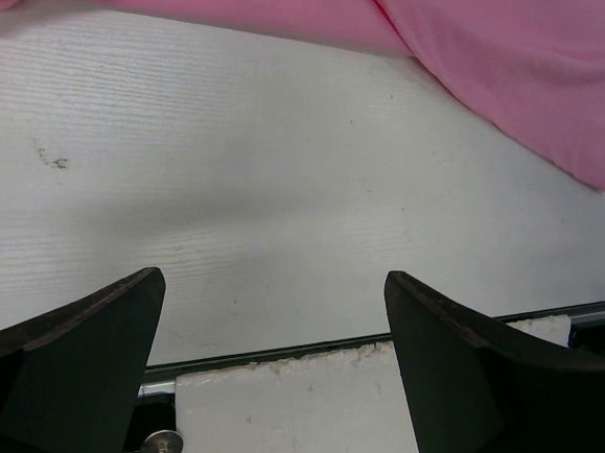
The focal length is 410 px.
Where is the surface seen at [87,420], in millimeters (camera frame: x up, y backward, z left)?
(-46, -93, 51)

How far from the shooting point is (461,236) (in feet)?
1.187

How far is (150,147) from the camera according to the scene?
0.829 ft

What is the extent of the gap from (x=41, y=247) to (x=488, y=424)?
252 mm

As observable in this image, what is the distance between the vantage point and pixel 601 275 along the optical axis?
1.460ft

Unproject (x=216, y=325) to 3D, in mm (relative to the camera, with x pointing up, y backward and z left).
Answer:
(-71, -290, 61)

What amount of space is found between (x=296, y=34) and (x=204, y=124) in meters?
0.088

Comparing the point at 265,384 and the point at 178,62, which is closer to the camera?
the point at 178,62

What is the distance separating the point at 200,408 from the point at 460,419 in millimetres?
249

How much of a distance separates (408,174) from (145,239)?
0.204 m

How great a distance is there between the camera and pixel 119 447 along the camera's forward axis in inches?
4.43

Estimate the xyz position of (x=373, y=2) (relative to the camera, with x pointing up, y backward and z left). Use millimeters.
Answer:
(159, -290, -50)

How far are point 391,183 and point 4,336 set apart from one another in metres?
0.282

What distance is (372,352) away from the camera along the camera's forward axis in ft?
1.136

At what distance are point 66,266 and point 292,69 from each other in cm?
19.4

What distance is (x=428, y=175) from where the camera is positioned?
1.107 ft

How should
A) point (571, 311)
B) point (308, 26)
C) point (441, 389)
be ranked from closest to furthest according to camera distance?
point (441, 389), point (308, 26), point (571, 311)

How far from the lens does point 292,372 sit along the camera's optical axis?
31.9 centimetres

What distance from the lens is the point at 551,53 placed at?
356 mm

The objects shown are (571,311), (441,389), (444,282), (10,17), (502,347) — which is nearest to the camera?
(502,347)

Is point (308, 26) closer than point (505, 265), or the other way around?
point (308, 26)

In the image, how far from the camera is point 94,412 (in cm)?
9.7

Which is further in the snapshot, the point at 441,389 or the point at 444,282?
the point at 444,282
